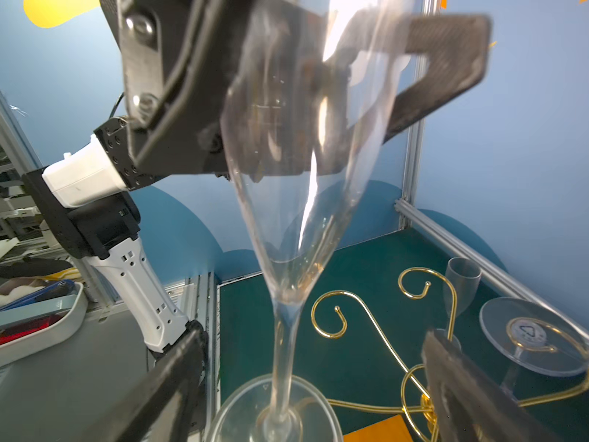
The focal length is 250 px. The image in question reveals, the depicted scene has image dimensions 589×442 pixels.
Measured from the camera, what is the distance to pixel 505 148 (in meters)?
0.540

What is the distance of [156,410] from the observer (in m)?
0.075

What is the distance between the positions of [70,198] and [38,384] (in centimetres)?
52.7

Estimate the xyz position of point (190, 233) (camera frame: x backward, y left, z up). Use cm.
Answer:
(-77.1, 31.0, -3.2)

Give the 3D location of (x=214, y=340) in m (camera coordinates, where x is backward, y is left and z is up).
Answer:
(-0.646, 0.194, -0.272)

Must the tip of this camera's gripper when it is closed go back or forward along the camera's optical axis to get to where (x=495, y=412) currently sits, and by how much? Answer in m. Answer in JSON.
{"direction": "back", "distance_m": 0.037}

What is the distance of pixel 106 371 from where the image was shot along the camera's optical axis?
2.010ft

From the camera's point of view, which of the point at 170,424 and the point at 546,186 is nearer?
the point at 170,424

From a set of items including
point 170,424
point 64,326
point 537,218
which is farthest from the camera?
point 64,326

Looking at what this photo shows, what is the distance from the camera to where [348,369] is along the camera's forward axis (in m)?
0.547

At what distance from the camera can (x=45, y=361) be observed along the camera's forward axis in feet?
2.150

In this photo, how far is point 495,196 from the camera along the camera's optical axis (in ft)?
1.943

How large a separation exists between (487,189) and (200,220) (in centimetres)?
79.4

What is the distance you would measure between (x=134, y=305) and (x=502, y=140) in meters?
0.812

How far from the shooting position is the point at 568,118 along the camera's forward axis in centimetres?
41.8

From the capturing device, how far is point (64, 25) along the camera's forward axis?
490mm

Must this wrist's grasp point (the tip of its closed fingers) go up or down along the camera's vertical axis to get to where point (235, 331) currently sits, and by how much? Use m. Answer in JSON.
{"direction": "down", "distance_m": 0.215}

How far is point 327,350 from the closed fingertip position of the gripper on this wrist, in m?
0.543

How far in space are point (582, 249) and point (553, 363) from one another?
0.445 metres

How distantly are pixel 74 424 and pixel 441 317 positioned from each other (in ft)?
2.653

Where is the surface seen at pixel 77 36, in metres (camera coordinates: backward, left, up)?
(-0.502, 0.441, 0.353)

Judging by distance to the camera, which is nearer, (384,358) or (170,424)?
(170,424)

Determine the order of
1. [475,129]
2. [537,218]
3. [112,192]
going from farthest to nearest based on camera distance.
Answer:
1. [475,129]
2. [537,218]
3. [112,192]

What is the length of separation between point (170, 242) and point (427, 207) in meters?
0.842

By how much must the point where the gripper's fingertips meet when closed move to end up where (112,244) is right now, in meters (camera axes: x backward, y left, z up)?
(-0.293, 0.277, 0.012)

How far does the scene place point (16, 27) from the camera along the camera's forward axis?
47.7 cm

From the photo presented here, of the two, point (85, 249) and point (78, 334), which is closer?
point (85, 249)
